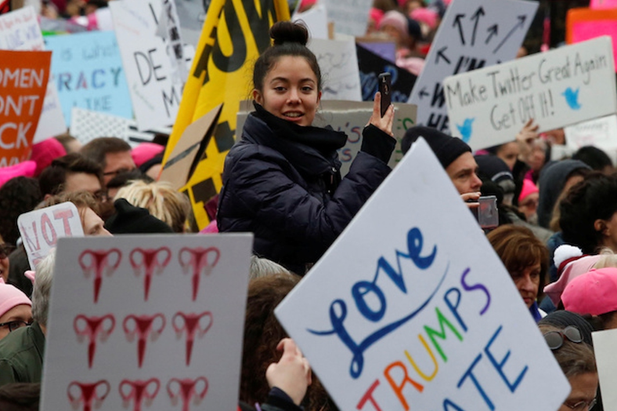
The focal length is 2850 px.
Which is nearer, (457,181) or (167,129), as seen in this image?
(457,181)

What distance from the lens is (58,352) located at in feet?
17.7

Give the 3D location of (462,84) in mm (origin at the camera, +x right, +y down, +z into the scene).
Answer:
(899, -706, 16650)

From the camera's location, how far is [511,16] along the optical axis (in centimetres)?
1758

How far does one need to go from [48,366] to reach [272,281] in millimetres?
2613

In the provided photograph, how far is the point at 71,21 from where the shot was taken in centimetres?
2841

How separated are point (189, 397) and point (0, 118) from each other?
11190mm

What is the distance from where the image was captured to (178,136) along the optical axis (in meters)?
13.9

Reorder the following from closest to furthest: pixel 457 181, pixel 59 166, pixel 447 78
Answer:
pixel 457 181 < pixel 59 166 < pixel 447 78

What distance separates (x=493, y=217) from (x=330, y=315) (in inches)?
205

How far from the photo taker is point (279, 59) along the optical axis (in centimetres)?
995

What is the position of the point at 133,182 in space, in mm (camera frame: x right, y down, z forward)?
(-805, -107, 13135)

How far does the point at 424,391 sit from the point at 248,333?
6.11 feet

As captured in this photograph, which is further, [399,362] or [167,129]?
[167,129]

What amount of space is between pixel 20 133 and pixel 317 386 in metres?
8.67

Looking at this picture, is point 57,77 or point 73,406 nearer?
point 73,406

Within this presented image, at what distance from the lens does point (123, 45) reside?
1880 cm

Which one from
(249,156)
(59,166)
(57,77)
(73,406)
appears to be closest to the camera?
(73,406)

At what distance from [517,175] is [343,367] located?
11914mm

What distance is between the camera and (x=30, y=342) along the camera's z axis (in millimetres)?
8399

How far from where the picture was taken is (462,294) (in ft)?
19.5

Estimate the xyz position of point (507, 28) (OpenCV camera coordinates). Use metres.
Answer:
(1.23, -1.10, 17.63)

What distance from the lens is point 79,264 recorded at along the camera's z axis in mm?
5411
